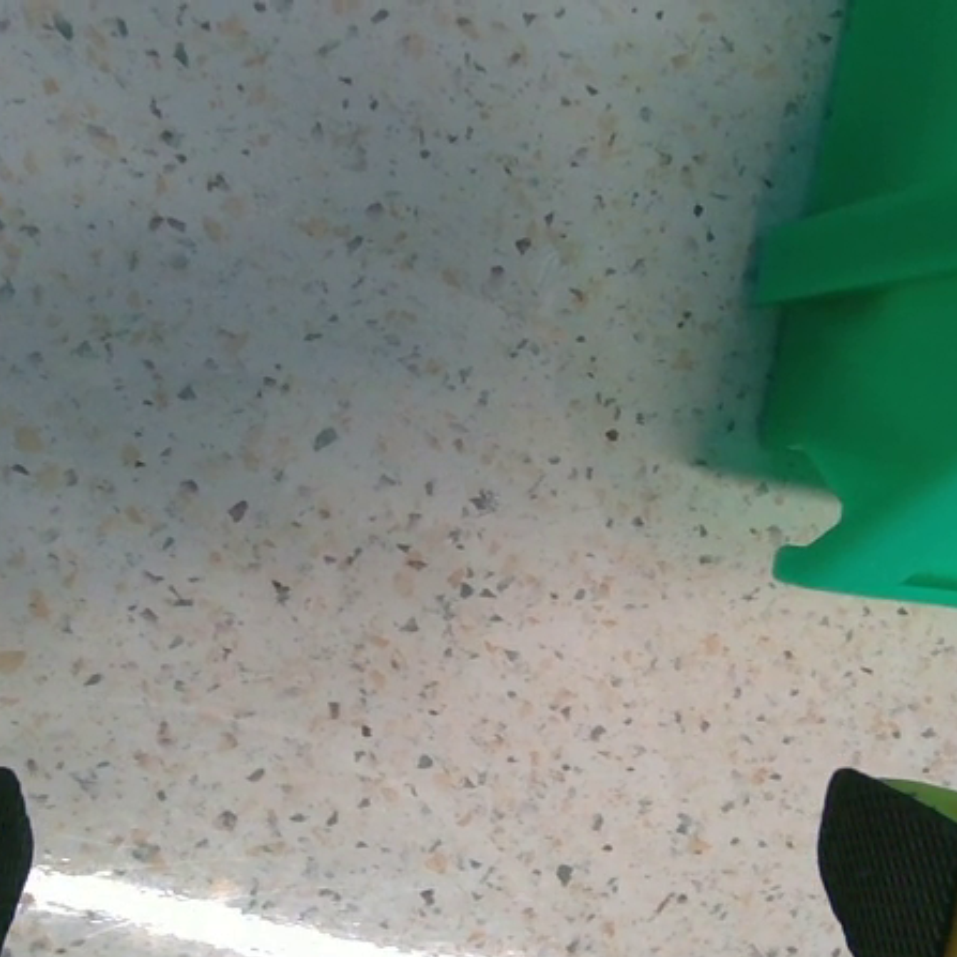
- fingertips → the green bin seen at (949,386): 9 cm
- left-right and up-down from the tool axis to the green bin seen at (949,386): right by 7 cm, then up by 4 cm
